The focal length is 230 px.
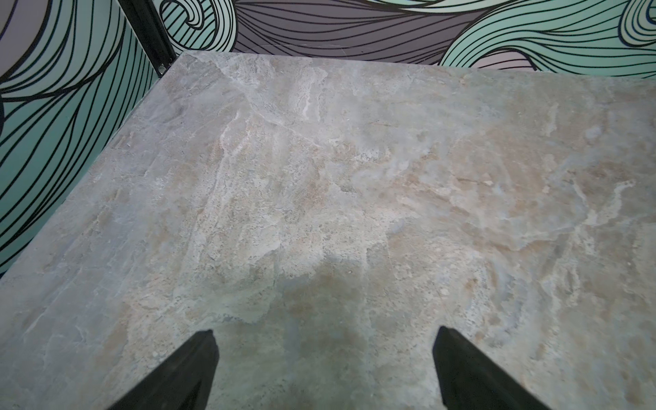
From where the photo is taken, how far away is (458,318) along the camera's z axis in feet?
0.527

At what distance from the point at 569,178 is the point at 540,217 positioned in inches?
2.73

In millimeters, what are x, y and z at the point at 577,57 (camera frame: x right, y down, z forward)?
(393, -220, 356)

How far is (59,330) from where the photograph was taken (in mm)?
153

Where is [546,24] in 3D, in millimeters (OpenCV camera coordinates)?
(320, -248, 331)

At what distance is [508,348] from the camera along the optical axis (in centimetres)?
15.1

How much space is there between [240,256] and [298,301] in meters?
0.058

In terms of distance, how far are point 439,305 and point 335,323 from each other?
0.249 ft

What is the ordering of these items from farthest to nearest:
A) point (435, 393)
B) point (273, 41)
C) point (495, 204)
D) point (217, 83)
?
point (273, 41)
point (217, 83)
point (495, 204)
point (435, 393)

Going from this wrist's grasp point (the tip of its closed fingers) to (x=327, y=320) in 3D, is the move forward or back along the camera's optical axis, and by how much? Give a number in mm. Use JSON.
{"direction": "forward", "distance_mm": 63}

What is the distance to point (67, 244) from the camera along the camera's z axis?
185mm

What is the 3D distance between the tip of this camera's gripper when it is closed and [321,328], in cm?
6.6

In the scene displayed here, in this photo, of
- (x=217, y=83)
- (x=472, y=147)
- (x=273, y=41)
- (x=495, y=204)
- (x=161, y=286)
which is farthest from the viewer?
(x=273, y=41)

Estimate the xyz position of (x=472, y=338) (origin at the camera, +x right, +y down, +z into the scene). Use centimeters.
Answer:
(10.0, 8.1, 15.4)

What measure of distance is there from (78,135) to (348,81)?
33.7 centimetres

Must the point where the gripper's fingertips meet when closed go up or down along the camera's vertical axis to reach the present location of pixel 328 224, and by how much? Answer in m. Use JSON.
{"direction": "up", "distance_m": 0.038}

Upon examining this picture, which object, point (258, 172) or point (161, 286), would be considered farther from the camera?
point (258, 172)

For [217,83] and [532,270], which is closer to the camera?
[532,270]

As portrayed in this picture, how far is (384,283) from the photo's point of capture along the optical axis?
0.566 ft

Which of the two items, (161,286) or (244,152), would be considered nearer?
(161,286)

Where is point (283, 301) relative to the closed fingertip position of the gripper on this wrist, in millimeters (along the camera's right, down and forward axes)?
(-29, 12, 69)

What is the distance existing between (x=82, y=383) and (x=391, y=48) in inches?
18.79

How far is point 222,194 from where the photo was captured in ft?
0.703

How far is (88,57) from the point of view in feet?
0.909

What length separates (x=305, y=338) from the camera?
6.01 inches

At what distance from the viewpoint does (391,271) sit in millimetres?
177

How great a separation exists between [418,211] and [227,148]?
202 mm
